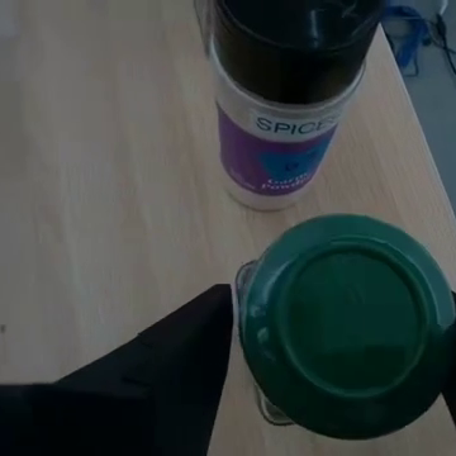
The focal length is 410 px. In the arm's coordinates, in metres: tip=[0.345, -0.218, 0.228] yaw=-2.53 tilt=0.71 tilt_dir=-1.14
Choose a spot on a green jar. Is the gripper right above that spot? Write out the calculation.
Green jar: at (347, 322)
Spot straight below the gripper: (327, 301)
Offset right in the picture: about -0.003 m
Offset up in the picture: about -0.009 m
Picture right, in the arm's axes = (cos(yaw), sin(yaw)) = (cos(-2.53), sin(-2.53)) = (-0.819, -0.574)
Picture up, in the arm's axes = (-sin(yaw), cos(yaw)) = (0.574, -0.819)
Move = offset right * picture right + offset up * picture up = -0.003 * (-0.819, -0.574) + (-0.009) * (0.574, -0.819) = (-0.003, 0.009) m
Goal = tip + move = (0.345, -0.218) + (-0.003, 0.009) = (0.342, -0.209) m
Length of the move = sqrt((-0.003)^2 + 0.009^2) = 0.009 m
Lined up (within 0.02 m)? 0.009 < 0.02, so yes
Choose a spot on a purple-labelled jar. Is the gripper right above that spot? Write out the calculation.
Purple-labelled jar: at (290, 120)
Spot straight below the gripper: (327, 301)
Offset right in the picture: about -0.010 m
Offset up in the picture: about 0.054 m
Picture right, in the arm's axes = (cos(yaw), sin(yaw)) = (cos(-2.53), sin(-2.53)) = (-0.819, -0.574)
Picture up, in the arm's axes = (-sin(yaw), cos(yaw)) = (0.574, -0.819)
Move = offset right * picture right + offset up * picture up = -0.010 * (-0.819, -0.574) + 0.054 * (0.574, -0.819) = (0.039, -0.038) m
Goal = tip + move = (0.345, -0.218) + (0.039, -0.038) = (0.384, -0.256) m
Length of the move = sqrt(0.039^2 + (-0.038)^2) = 0.054 m
Lined up (within 0.02 m)? 0.054 >= 0.02, so no
